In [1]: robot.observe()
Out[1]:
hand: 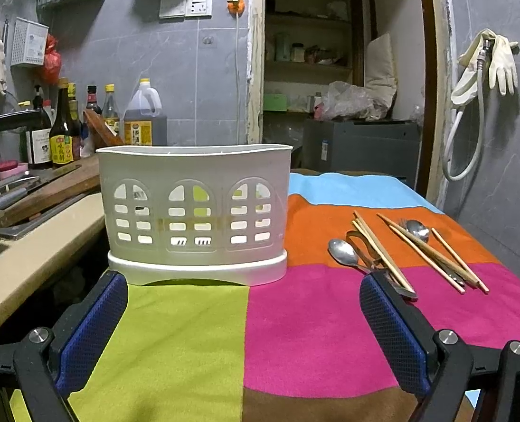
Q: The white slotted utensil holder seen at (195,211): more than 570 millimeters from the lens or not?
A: nope
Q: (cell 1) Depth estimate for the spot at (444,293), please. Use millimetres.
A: 252
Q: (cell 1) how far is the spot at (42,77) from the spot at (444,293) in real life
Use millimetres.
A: 1158
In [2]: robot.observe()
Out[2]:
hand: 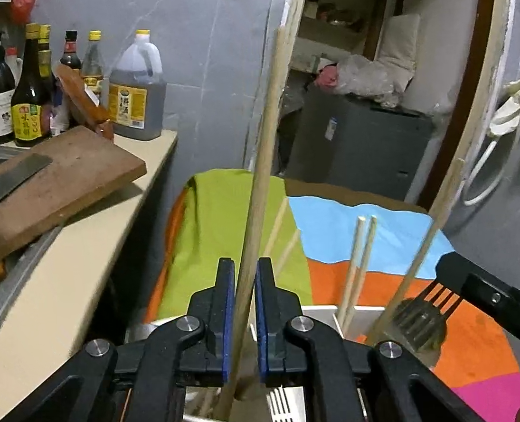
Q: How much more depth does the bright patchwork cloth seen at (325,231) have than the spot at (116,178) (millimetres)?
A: 63
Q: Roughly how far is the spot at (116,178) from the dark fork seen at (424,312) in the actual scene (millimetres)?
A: 385
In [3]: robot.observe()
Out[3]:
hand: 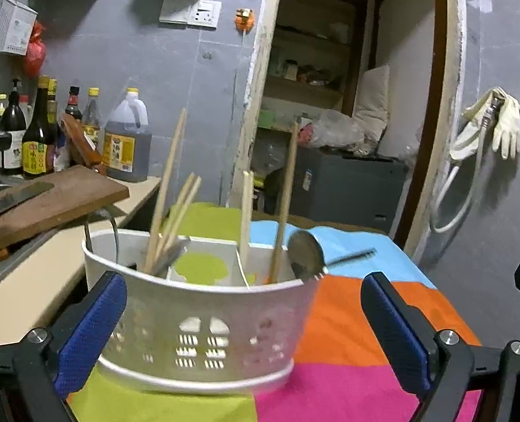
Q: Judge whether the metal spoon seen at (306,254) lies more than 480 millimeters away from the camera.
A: nope
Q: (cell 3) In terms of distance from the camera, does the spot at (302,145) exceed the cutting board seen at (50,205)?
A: yep
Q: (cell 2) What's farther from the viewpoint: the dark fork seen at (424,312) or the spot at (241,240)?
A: spot at (241,240)
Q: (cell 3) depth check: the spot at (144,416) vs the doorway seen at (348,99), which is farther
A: doorway seen at (348,99)
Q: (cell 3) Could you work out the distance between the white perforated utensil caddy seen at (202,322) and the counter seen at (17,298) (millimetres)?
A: 241
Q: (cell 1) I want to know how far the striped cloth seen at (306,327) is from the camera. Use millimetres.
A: 221
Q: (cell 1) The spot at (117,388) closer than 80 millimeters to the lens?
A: nope
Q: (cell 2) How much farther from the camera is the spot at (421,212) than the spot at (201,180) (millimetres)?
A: 73
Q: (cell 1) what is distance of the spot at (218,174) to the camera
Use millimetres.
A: 235
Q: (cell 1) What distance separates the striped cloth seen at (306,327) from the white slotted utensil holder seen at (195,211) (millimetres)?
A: 134
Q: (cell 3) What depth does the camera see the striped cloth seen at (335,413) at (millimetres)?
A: 217
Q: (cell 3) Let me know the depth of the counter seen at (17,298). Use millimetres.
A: 234
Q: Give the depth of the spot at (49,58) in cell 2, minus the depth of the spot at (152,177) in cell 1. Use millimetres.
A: 248
